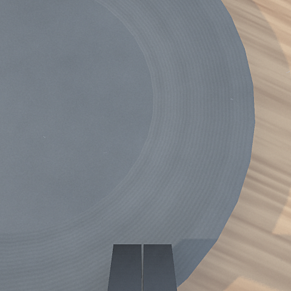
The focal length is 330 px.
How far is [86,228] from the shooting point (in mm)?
167

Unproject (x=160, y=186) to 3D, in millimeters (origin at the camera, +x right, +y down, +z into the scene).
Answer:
(8, 22, 175)

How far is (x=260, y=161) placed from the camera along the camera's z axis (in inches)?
7.75

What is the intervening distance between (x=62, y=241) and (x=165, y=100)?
0.096 meters

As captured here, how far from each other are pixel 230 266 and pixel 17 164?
12.8cm

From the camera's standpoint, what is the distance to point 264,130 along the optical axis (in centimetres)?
20.3

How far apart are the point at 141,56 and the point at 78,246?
116 mm

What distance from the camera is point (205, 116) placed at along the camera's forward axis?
0.186 metres

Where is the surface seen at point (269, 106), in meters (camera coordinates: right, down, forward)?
(0.080, -0.025, 0.208)

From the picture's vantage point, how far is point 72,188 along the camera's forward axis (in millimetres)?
173

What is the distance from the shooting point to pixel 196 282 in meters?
0.174

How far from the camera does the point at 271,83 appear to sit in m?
0.213

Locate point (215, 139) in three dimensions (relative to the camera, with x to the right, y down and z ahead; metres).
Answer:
(0.039, -0.004, 0.181)

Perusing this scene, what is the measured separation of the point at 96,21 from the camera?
20.2 centimetres

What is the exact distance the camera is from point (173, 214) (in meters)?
0.168

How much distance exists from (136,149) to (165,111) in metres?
0.029
